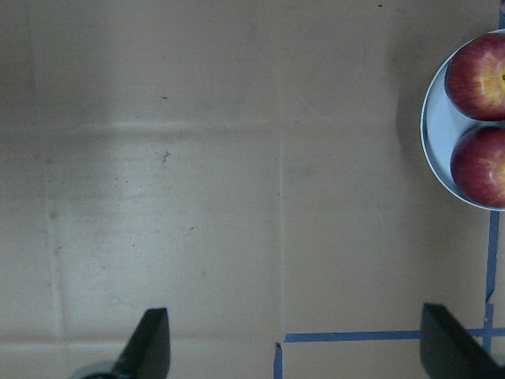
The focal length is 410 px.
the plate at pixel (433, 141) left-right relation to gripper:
Right.
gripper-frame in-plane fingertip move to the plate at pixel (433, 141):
Right by 0.17 m and up by 0.05 m.
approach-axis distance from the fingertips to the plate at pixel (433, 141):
0.28 m.
